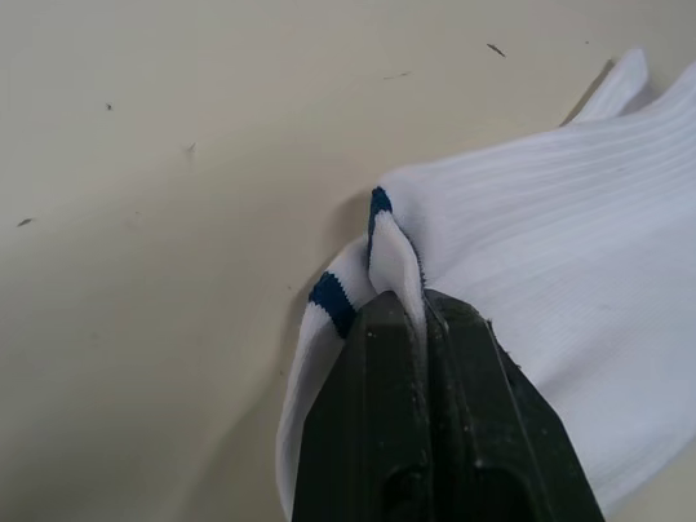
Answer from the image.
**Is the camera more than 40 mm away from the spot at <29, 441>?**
yep

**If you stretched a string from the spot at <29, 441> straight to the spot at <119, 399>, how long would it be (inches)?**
about 0.5 in

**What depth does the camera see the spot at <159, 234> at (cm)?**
about 9.5 cm

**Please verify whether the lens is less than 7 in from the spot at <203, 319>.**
yep

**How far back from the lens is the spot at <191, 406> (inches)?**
about 3.4 in

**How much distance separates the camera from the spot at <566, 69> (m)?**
about 0.174 m

